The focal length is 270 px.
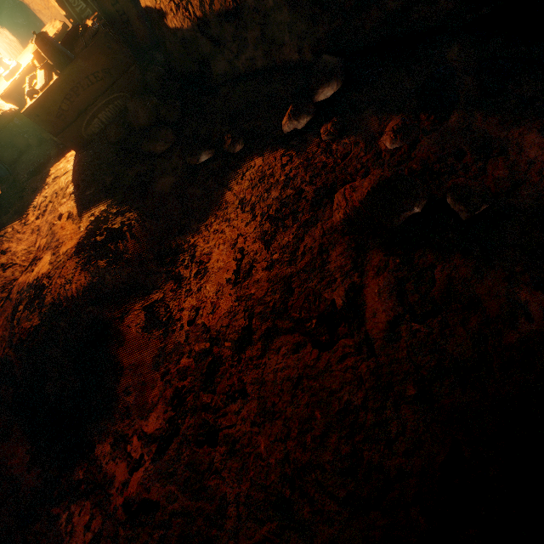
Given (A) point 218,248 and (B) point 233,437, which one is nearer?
(B) point 233,437

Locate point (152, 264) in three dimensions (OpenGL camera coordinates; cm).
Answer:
(-83, 5, -188)

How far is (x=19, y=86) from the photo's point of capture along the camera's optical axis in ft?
9.18

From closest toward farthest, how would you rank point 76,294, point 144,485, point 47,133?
point 144,485
point 76,294
point 47,133

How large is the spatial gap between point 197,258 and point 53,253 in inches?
52.1

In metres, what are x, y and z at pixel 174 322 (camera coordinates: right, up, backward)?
(-0.60, -0.31, -1.67)

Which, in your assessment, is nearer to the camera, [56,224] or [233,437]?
[233,437]

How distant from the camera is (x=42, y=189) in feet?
9.11

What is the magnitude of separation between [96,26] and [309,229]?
279 cm

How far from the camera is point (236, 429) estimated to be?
4.24 ft

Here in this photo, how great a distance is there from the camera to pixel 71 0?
102 inches

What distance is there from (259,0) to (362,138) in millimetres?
1167

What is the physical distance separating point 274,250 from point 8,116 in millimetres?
3224

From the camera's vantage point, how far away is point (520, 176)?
1162mm

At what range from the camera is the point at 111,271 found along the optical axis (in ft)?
6.24

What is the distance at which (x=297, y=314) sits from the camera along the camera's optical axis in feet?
4.55

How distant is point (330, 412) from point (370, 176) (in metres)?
1.07

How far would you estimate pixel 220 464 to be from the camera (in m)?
1.25

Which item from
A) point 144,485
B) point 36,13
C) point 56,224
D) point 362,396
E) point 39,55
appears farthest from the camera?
point 36,13

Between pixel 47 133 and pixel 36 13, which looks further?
pixel 36 13

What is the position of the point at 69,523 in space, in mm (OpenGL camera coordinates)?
(-1099, -1362, -1475)

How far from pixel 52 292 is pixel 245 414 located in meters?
1.66

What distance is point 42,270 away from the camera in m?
2.12
